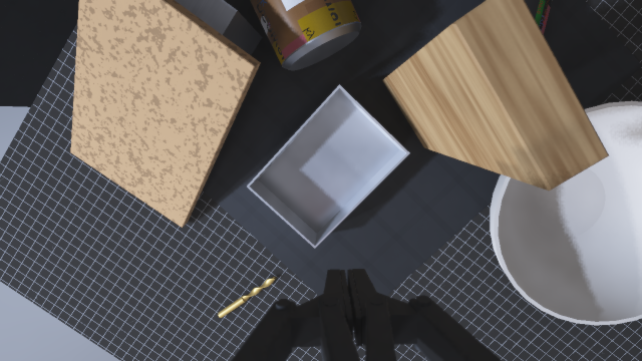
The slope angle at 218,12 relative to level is 0 degrees.
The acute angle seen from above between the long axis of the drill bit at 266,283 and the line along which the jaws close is 35 degrees.
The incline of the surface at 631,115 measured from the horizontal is 67 degrees.
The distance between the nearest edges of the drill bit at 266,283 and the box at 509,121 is 18.2 cm.
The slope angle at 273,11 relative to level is 39 degrees.
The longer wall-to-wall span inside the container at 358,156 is 10.7 cm.
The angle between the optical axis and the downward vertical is 11 degrees.
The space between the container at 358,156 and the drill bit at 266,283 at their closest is 5.8 cm.
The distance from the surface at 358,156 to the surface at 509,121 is 18.7 cm.
